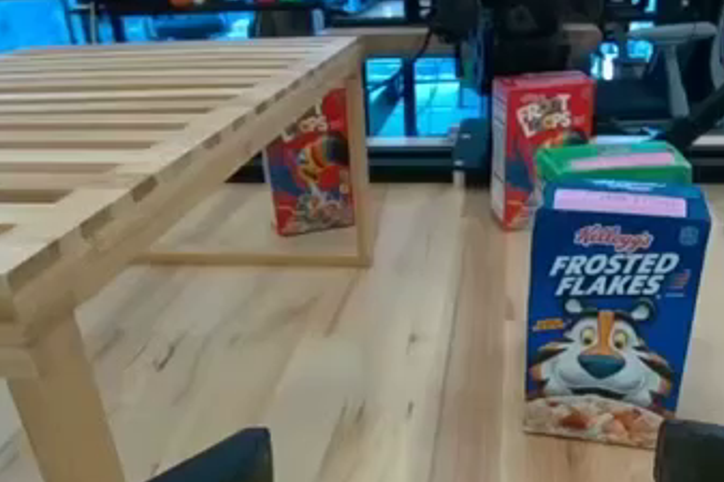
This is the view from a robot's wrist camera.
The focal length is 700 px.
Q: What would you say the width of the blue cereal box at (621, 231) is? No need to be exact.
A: 3in.
